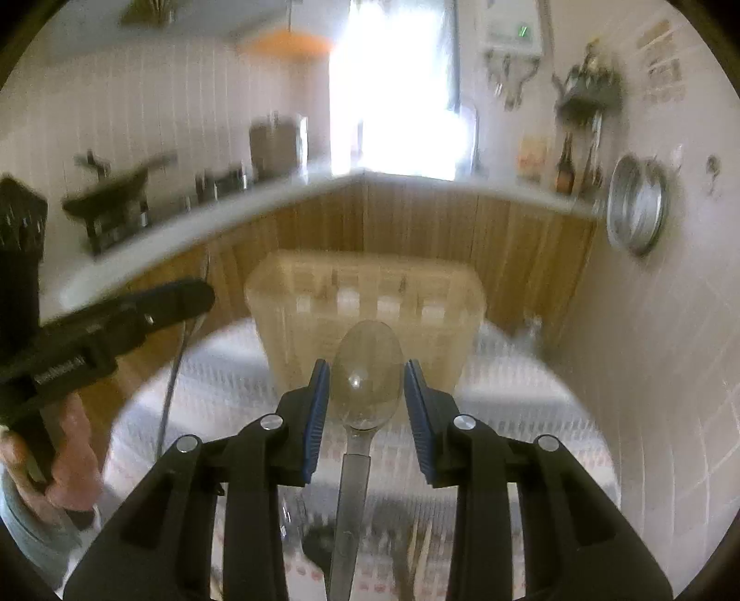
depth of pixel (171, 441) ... 24 cm
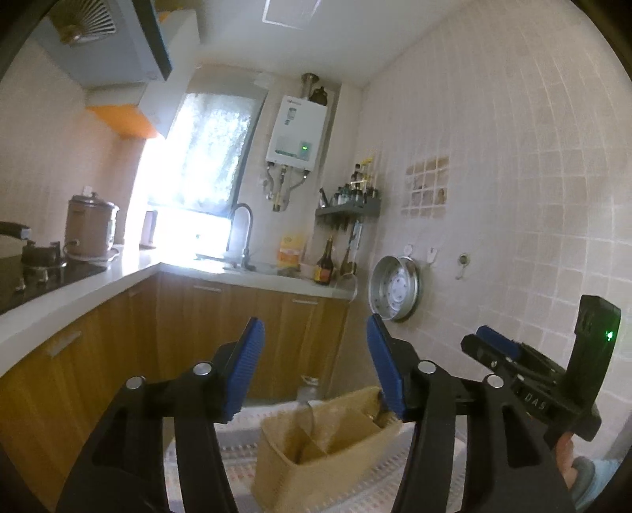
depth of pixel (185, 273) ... 105 cm
